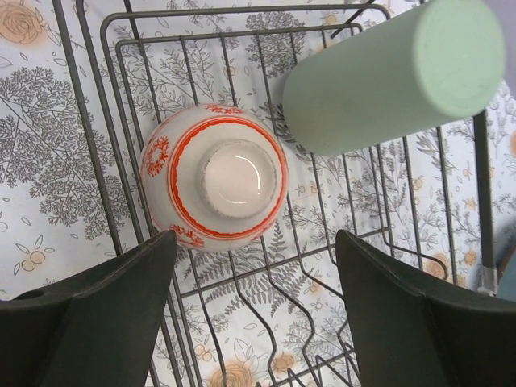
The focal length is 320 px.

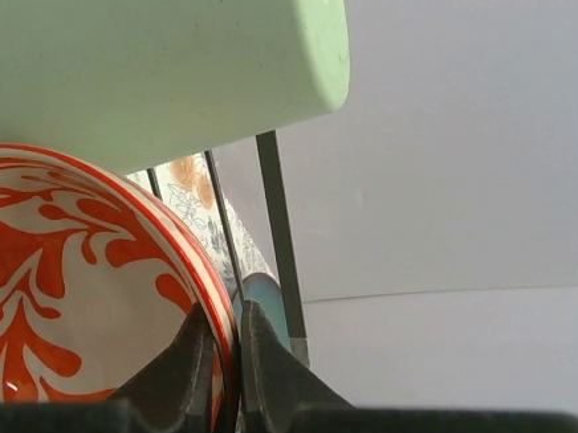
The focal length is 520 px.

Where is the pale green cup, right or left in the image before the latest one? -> Right.
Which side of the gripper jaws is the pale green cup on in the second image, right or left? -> Left.
